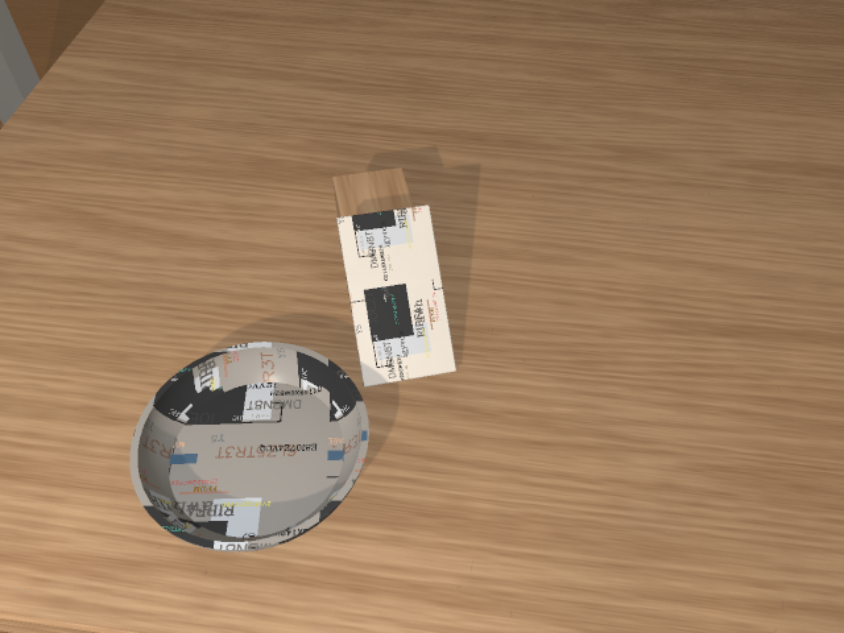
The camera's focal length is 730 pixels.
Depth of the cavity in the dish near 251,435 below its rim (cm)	2.0
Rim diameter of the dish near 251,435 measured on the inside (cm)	11.7
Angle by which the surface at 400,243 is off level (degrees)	37
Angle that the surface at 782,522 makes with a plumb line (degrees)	90
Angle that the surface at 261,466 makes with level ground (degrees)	0
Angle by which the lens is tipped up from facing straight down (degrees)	39
